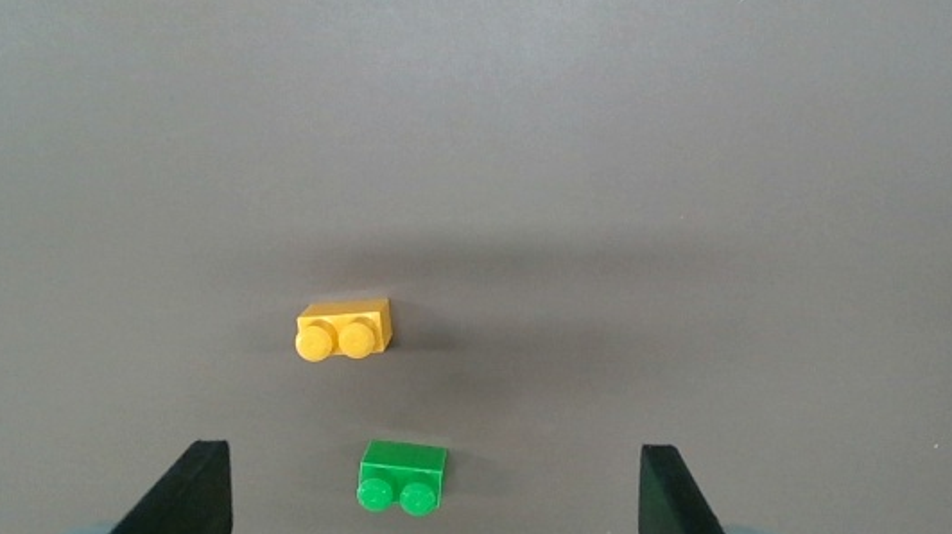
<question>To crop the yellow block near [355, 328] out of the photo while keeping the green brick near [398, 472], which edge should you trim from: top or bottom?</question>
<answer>Top.</answer>
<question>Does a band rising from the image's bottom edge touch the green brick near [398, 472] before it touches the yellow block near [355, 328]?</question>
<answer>Yes.</answer>
